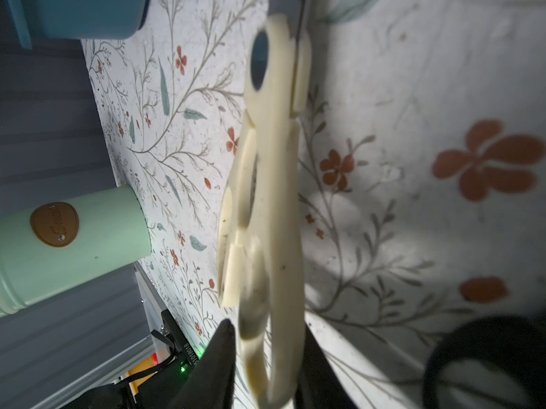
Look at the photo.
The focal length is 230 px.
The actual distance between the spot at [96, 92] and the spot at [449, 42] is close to 0.410 meters.
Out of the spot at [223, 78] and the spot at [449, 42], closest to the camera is the spot at [449, 42].
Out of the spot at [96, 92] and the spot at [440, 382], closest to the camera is the spot at [440, 382].
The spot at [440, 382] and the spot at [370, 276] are 0.033 meters apart.
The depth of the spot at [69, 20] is 0.123 meters.
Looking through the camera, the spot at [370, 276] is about 0.080 meters away.
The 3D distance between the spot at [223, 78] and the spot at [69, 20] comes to 0.102 meters.
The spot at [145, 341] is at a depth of 0.592 meters.
